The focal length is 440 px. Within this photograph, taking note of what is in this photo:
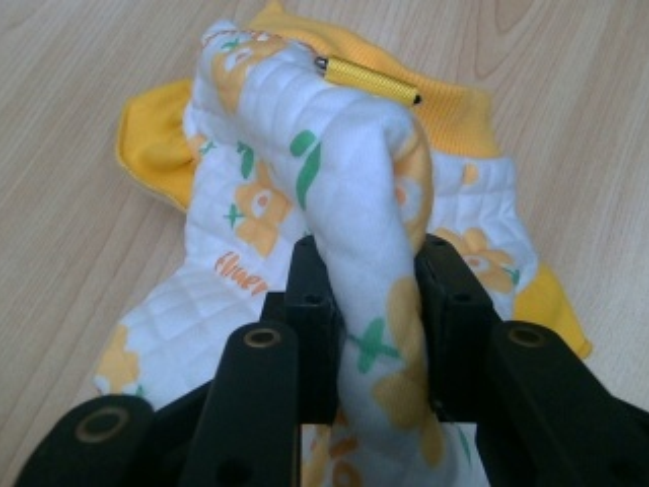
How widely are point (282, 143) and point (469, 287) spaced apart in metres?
0.05

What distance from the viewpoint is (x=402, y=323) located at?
0.262ft

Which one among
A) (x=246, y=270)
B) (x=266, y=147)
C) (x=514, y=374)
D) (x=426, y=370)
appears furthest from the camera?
(x=246, y=270)

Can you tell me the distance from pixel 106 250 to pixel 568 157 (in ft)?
0.72

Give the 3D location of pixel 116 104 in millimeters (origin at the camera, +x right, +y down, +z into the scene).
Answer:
(-101, -68, 214)

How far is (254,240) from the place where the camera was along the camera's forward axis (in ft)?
0.47

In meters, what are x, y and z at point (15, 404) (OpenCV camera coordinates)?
(-0.133, 0.069, 0.188)

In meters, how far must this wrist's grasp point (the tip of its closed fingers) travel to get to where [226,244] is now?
0.06

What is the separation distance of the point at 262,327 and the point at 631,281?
19.2 cm

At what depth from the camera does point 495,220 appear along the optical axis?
0.531 feet

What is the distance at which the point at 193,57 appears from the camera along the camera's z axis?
21.8 cm

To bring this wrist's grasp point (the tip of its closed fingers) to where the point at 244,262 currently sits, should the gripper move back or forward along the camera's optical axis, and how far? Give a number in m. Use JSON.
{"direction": "forward", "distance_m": 0.032}

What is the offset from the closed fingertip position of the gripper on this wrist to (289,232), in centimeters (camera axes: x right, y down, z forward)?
(-2.0, -1.1, 1.9)

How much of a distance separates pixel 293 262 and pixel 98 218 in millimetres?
148

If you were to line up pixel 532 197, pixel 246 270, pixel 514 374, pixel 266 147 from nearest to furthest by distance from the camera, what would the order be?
pixel 514 374 → pixel 266 147 → pixel 246 270 → pixel 532 197

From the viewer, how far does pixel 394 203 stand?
3.32 inches

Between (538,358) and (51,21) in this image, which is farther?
(51,21)

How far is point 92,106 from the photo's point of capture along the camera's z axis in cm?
21.3

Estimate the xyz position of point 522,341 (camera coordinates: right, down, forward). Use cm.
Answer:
(3.3, 1.6, 7.3)

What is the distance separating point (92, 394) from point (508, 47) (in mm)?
253

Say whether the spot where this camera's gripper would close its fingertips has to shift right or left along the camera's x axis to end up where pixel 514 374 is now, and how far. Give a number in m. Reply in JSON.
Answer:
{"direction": "right", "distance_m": 0.017}

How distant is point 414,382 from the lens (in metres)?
0.08

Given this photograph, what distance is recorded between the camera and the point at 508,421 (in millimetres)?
66

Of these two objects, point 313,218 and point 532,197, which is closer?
point 313,218

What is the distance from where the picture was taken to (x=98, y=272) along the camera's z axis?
198 mm

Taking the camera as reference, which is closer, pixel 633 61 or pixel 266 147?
pixel 266 147

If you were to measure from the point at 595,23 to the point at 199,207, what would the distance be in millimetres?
215
